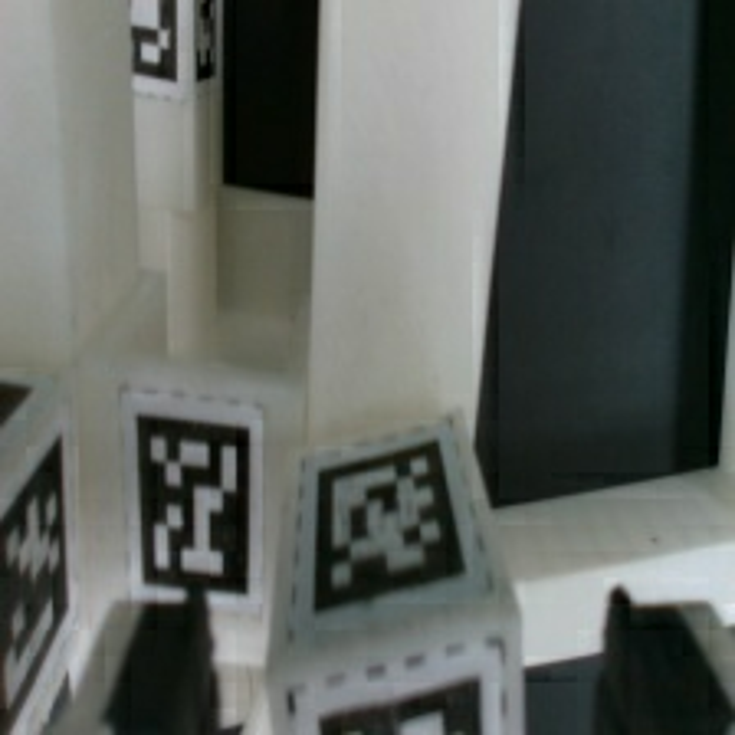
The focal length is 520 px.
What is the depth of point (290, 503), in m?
0.081
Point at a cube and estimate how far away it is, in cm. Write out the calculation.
Location: (395, 611)
Endpoints: (283, 575), (503, 575)
Size in pixels = 503 − 283 = 220 px
Real size ≈ 2.9 cm
Distance from the camera = focal length × real size ÷ size in pixels = 520 × 2.9 ÷ 220 = 6.9 cm
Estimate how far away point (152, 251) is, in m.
0.163
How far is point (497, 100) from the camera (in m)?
0.084
